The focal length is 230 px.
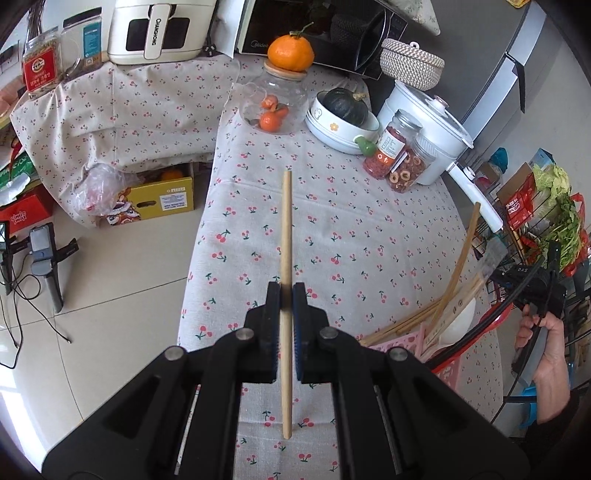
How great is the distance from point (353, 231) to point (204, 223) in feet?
0.698

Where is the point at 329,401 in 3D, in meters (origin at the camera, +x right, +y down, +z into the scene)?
(0.047, 0.182, 0.191)

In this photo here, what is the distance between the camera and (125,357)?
0.371 m

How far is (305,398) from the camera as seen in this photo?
0.619 ft

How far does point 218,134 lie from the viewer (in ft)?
1.432

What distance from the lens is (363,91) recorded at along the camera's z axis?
62.0cm

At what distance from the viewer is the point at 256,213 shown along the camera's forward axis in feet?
0.975

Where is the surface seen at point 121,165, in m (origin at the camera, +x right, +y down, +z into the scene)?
(-0.361, -0.148, 0.391)

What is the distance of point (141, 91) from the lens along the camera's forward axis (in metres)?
0.332

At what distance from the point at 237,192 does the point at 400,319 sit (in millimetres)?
289

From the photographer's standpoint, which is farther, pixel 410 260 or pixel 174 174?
pixel 174 174

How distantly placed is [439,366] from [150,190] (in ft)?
2.097

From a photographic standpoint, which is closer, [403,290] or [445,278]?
[403,290]

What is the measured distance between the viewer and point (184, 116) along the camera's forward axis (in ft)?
1.440

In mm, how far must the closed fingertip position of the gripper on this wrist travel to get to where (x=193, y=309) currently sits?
136

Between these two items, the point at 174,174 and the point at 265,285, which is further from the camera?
the point at 174,174

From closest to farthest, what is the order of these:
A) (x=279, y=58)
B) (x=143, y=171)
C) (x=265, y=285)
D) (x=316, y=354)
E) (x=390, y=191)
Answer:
(x=316, y=354), (x=265, y=285), (x=279, y=58), (x=390, y=191), (x=143, y=171)

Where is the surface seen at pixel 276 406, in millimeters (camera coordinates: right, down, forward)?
(-9, 173, 177)

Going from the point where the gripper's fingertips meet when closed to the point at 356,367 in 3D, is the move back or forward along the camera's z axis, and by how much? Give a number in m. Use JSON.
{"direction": "back", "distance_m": 0.070}

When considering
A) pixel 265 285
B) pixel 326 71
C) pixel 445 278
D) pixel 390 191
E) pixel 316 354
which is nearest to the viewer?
pixel 316 354

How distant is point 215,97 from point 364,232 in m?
0.451

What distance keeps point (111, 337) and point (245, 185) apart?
48.3cm

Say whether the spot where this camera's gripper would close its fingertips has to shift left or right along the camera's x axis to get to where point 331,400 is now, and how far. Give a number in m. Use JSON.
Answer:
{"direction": "right", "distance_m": 0.050}

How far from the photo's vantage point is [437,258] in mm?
367

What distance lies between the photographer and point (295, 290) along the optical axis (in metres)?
0.111

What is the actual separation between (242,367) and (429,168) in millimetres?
515

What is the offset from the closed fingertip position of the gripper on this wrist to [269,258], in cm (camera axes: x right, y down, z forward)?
(-1.9, -0.4, 14.2)
